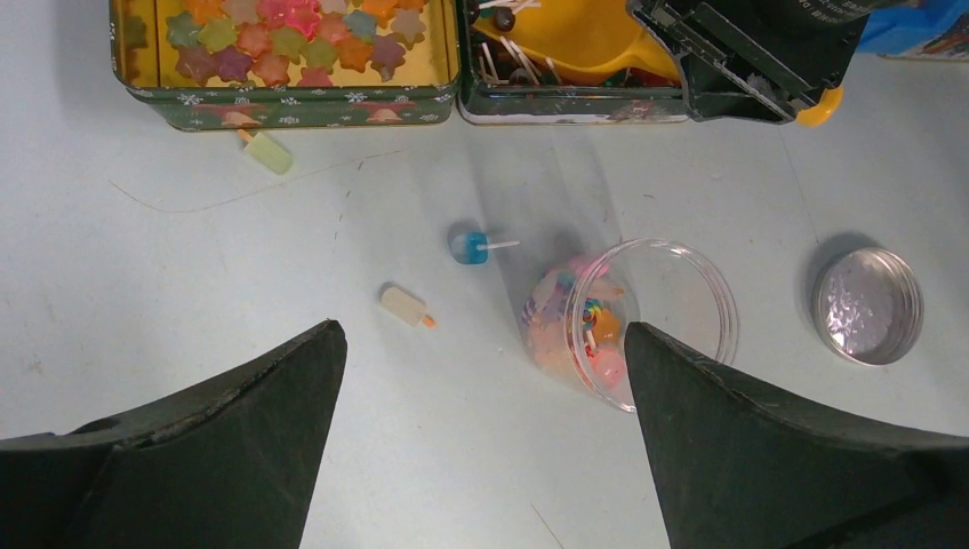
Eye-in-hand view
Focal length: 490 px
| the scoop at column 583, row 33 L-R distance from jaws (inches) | 2.5 right |
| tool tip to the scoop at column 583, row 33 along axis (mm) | 225 |
